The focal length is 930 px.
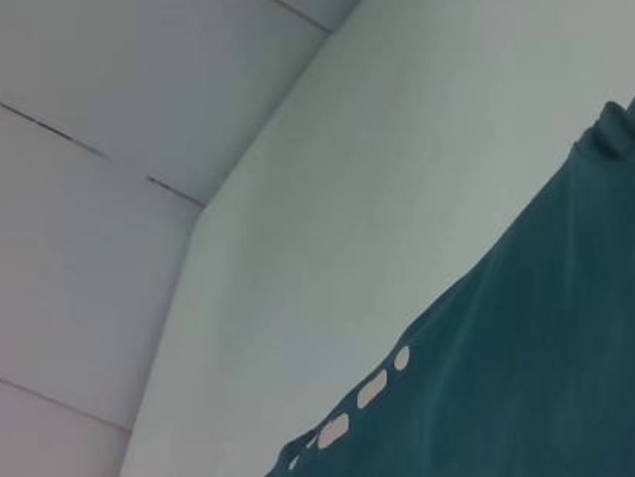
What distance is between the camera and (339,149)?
884 mm

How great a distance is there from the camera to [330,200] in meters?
0.832

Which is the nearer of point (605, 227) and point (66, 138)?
point (605, 227)

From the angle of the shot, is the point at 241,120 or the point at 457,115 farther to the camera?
the point at 241,120

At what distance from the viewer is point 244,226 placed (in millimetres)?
1104

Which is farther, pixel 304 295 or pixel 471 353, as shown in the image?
pixel 304 295

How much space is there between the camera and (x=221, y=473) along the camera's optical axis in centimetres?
75.7

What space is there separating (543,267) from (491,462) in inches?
3.38

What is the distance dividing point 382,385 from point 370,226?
0.720 ft

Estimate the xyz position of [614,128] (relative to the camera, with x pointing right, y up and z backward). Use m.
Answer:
(0.124, 0.046, -0.384)

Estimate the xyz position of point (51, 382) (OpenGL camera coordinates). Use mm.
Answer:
(-318, -172, -1132)

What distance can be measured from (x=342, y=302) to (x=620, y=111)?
1.076ft

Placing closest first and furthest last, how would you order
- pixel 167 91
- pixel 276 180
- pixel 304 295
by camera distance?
pixel 304 295 < pixel 276 180 < pixel 167 91

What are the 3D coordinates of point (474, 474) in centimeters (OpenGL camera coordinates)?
(6.6, -9.9, -39.1)

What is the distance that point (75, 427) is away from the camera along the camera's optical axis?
1.118 m

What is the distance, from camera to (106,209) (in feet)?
4.249

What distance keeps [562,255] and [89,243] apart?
0.955m

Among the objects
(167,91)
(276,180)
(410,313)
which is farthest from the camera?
(167,91)

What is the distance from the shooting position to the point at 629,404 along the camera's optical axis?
12.77 inches

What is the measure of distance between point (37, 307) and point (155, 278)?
0.571 feet

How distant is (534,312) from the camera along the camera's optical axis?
398 millimetres

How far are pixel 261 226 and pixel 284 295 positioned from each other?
0.695 feet

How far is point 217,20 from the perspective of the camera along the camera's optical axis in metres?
1.130
